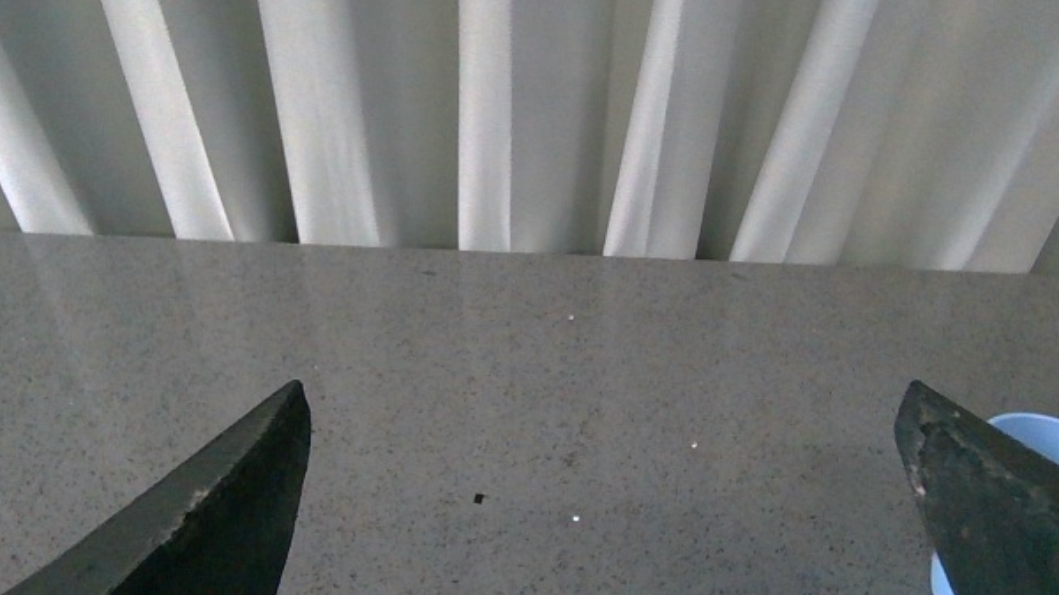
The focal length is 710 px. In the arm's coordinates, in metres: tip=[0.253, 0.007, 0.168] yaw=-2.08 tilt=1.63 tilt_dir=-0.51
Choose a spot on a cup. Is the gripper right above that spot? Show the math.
Cup: pixel (1054, 438)
Where the gripper would land: below the image
Error right in the image ≈ 0.250 m
Error up in the image ≈ 0.181 m
Image right, in the arm's axes = (cos(yaw), sin(yaw)) = (cos(-2.08), sin(-2.08)) = (-0.487, -0.873)
Image up, in the arm's axes = (-sin(yaw), cos(yaw)) = (0.873, -0.487)
Move = error right * image right + error up * image up = 0.250 * (-0.487, -0.873) + 0.181 * (0.873, -0.487) = (0.036, -0.306) m
Goal = tip + move = (0.253, 0.007) + (0.036, -0.306) = (0.289, -0.299) m
Length of the move = sqrt(0.036^2 + (-0.306)^2) = 0.308 m
Lined up (within 0.02 m)? 0.308 >= 0.02, so no
